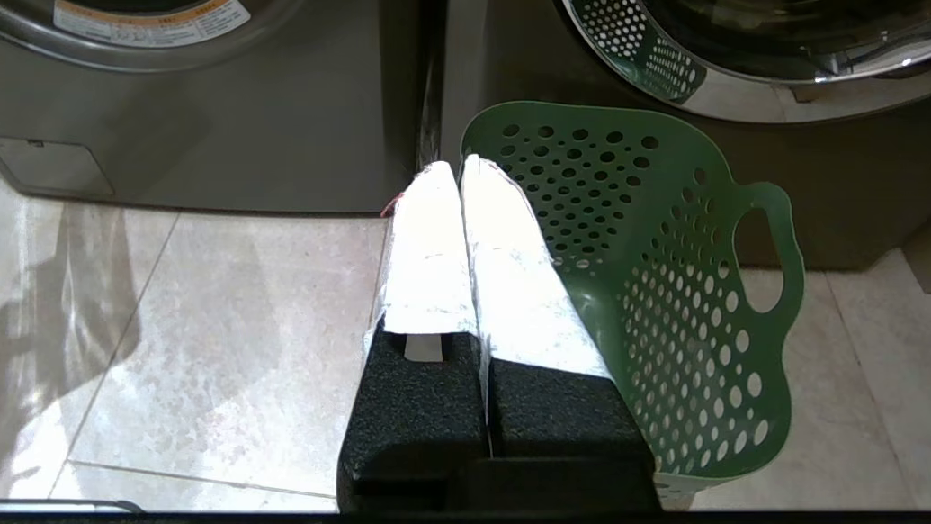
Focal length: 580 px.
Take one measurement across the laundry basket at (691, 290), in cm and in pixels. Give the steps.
Real size ≈ 36.3 cm
Opposite edges: (586, 107), (781, 448)
Apparent size = √((781 - 586)² + (448 - 107)²) = 393 px
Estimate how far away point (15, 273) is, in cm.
85.7
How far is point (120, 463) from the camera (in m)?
0.691
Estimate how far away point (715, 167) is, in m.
0.586
